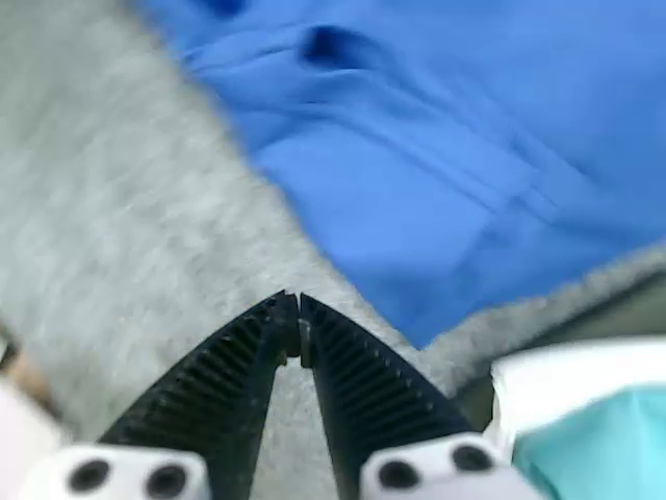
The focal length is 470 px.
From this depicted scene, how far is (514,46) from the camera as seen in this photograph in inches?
6.27

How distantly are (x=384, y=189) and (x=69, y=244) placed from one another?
5.11 inches

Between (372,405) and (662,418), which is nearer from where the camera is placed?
(372,405)

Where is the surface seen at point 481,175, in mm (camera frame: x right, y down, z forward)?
(58, -26, 178)

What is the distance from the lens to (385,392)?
96 millimetres

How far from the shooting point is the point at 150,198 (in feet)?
0.608

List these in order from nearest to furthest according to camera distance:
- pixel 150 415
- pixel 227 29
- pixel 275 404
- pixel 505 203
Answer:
pixel 150 415, pixel 227 29, pixel 505 203, pixel 275 404

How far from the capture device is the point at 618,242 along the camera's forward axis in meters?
0.190

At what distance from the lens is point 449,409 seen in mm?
91

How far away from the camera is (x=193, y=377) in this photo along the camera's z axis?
0.321ft

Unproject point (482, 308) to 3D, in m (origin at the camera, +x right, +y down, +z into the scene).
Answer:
(0.068, 0.028, 0.208)

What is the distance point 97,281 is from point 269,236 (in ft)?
0.251

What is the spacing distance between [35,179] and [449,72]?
6.24 inches

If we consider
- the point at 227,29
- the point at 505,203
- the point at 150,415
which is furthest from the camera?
the point at 505,203

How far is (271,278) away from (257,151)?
0.055 meters

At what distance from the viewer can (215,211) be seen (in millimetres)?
188

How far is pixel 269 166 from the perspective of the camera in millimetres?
177

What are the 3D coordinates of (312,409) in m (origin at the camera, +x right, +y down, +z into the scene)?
(-0.007, 0.082, 0.234)

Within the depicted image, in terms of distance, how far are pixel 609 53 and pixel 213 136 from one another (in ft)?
0.458

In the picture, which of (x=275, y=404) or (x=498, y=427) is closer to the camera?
(x=498, y=427)

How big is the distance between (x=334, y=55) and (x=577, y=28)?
0.264 ft

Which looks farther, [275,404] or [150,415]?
[275,404]

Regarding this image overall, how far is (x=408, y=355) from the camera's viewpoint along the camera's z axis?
221mm
